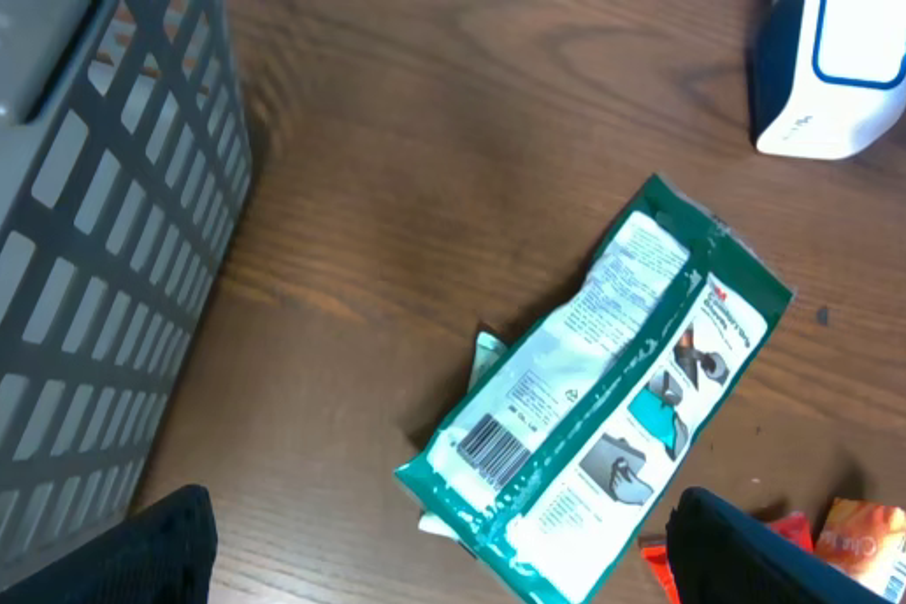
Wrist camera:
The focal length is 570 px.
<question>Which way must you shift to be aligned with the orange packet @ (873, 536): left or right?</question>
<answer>right</answer>
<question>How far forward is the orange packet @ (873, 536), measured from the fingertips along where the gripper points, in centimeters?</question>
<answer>18.3</answer>
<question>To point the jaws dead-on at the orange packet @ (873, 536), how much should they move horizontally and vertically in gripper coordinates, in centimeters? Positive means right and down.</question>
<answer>26.9, 20.2</answer>
